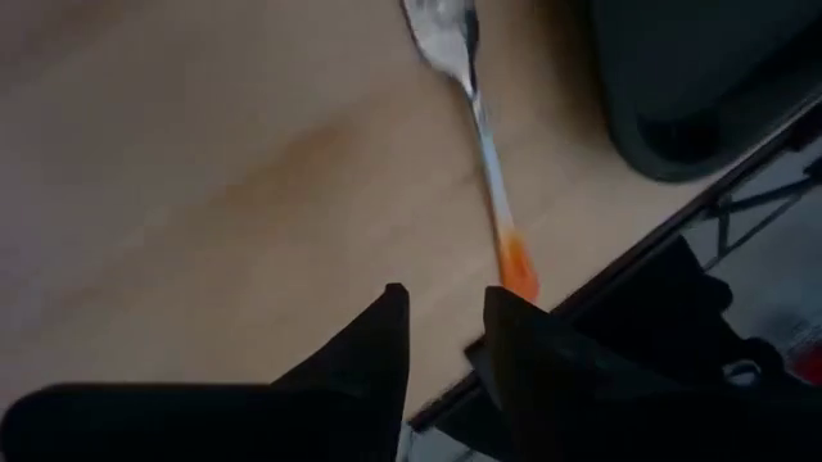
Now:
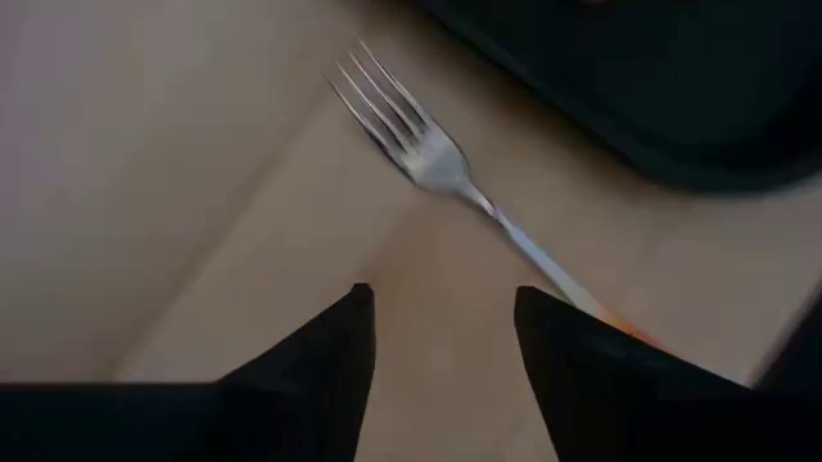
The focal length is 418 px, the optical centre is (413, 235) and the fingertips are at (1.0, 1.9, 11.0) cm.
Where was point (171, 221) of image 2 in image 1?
out of view
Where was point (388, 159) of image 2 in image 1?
[401, 9]
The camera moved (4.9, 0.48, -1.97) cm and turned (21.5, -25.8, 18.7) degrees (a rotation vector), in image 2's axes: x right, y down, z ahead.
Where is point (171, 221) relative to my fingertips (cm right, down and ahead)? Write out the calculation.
Same point in image 1: out of view, so can't triangulate
Depth ~ 14.9 cm
Right of the camera = (x - centre x) * depth / focal length = (171 - 413) * 14.9 / 418 = -8.6 cm
Down from the camera = (y - centre y) * depth / focal length = (221 - 235) * 14.9 / 418 = -0.5 cm
From the fingertips = (right, down, depth) - fingertips = (-8.6, -0.5, 14.9) - (1.0, 1.9, 11.0) = (-9.6, -2.4, 3.9) cm
If I closed now, would that point be between the fingertips? no
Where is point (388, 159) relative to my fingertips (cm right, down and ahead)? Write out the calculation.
Same point in image 1: (401, 9)
Lens distortion: small
Corrected for the turn = (401, 9) rotated by (-21.5, 25.8, -18.7) degrees = (543, 162)
Parallax in x = 543 - 388 = 155 px
Pixels from centre = 543 - 413 = 130 px
Depth = (focal length * move right - pixels from centre * move ahead) / parallax = (418 * 4.9 - 130 * (-1.97)) / 155 = (2048.2 - (-256.1)) / 155 = 2304.3 / 155 = 14.9 cm
Right of the camera = (x - centre x) * depth / focal length = (388 - 413) * 14.9 / 418 = -0.9 cm
Down from the camera = (y - centre y) * depth / focal length = (159 - 235) * 14.9 / 418 = -2.7 cm
From the fingertips = (right, down, depth) - fingertips = (-0.9, -2.7, 14.9) - (1.0, 1.9, 11.0) = (-1.9, -4.6, 3.9) cm
If I closed now, would that point be between the fingertips? no
